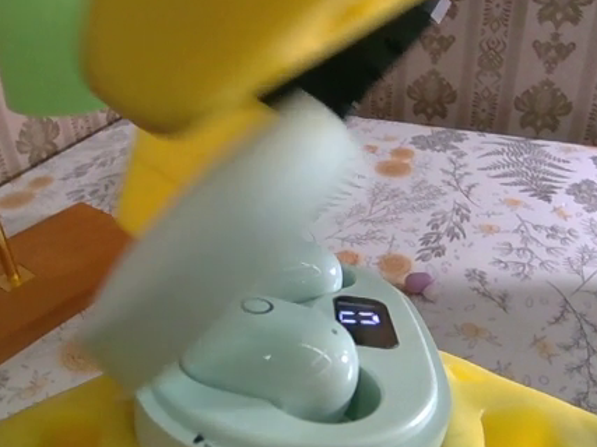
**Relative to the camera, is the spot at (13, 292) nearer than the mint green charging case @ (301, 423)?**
No.

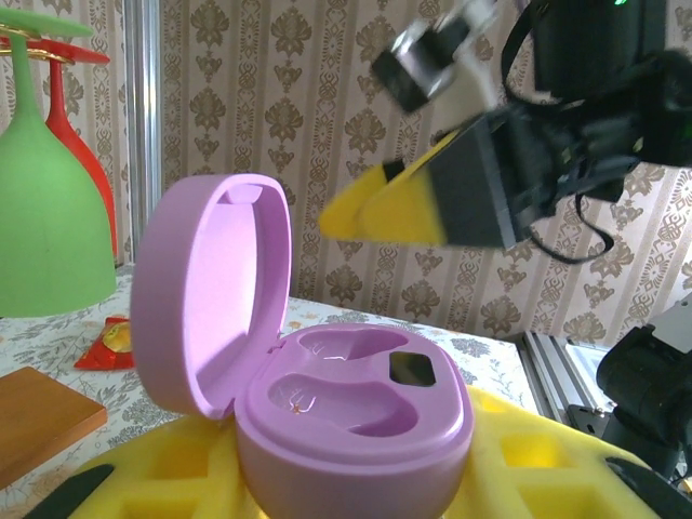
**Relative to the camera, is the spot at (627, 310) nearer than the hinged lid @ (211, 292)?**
No.

